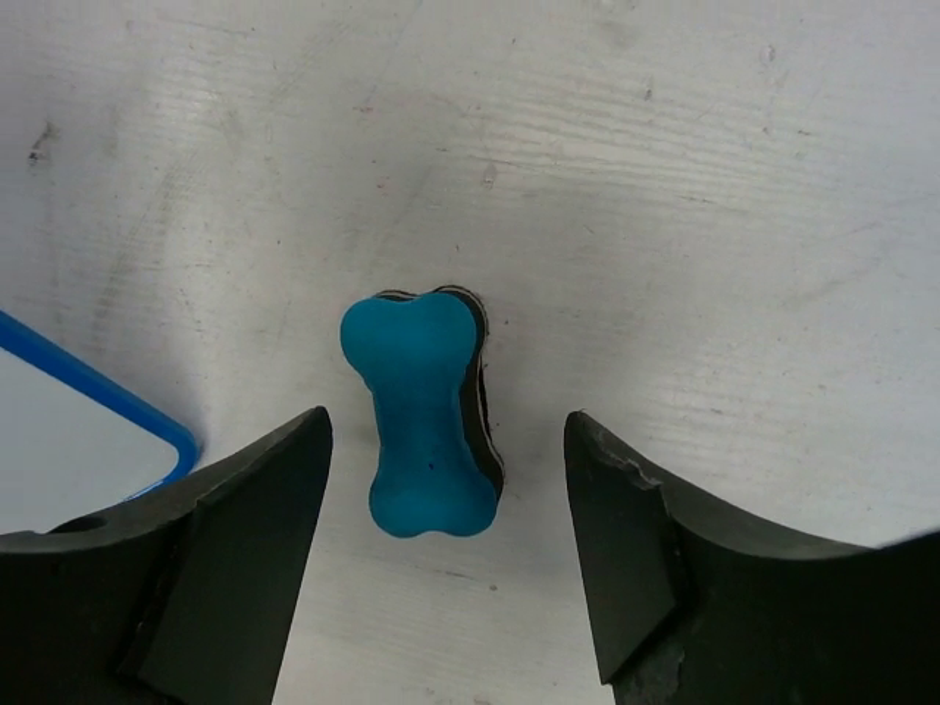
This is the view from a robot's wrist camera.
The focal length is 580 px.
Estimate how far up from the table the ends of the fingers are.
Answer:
The tips are 0.031 meters up.
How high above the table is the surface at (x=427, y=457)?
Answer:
Its height is 0.020 meters.
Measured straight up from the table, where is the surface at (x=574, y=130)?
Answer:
It's 0.000 meters up.
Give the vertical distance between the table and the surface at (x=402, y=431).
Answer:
It's 0.020 meters up.
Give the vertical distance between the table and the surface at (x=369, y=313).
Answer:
It's 0.019 meters up.
